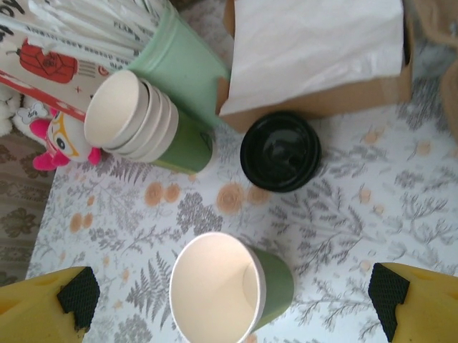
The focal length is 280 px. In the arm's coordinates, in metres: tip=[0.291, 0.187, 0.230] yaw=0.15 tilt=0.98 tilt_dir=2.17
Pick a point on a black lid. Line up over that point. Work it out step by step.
Black lid: pixel (280, 151)
Spot straight below the gripper: (358, 283)
Gap right in the image ~ -0.053 m
Gap up in the image ~ 0.142 m
Image right, in the arm's axes = (cos(yaw), sin(yaw)) = (cos(0.15), sin(0.15)) = (0.989, 0.149)
Image up, in the arm's axes = (-sin(yaw), cos(yaw)) = (-0.149, 0.989)
Move = gap right * image right + gap up * image up = -0.053 * (0.989, 0.149) + 0.142 * (-0.149, 0.989) = (-0.074, 0.133) m
Target = tip + move = (0.291, 0.187) + (-0.074, 0.133) = (0.217, 0.320) m
Distance to move = sqrt((-0.074)**2 + 0.133**2) = 0.152 m
Lined up already (within 0.02 m)? 0.152 >= 0.02, so no
